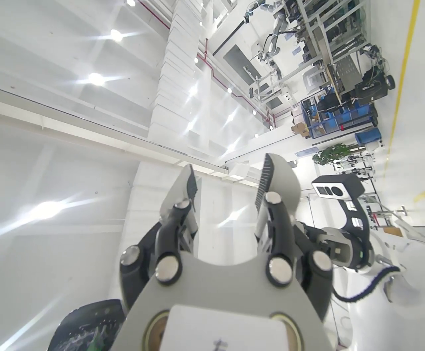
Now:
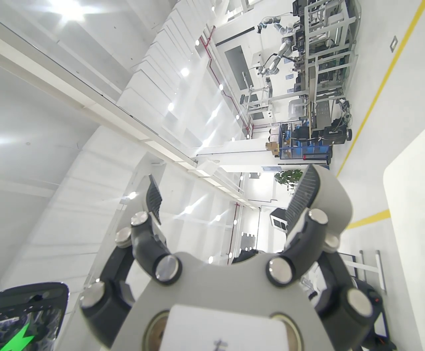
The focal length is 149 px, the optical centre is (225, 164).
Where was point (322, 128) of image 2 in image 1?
[353, 87]
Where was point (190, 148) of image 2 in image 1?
[217, 157]
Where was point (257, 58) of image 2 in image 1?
[256, 47]
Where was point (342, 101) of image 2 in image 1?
[367, 48]
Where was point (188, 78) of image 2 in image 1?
[198, 95]
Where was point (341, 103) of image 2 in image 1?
[367, 52]
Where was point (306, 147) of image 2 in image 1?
[340, 115]
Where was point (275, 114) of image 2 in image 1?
[293, 94]
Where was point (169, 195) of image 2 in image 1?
[212, 207]
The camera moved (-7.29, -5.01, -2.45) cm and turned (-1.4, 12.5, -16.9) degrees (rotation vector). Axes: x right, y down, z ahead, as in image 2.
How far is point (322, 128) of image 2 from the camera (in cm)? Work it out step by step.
Same point in image 1: (353, 87)
Lens distortion: small
With the camera's turn undone = (353, 87) rotated by (1.4, -12.5, 16.9) degrees = (320, 125)
Parallax in y = 125 - 128 = -3 px, too small to triangulate
Estimated depth ≈ 342.7 cm
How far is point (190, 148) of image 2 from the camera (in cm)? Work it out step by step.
Same point in image 1: (217, 157)
Lens distortion: small
With the camera's turn undone = (217, 157) rotated by (1.4, -12.5, 16.9) degrees = (187, 146)
Parallax in x = 187 - 190 = -3 px, too small to triangulate
Estimated depth ≈ 596.2 cm
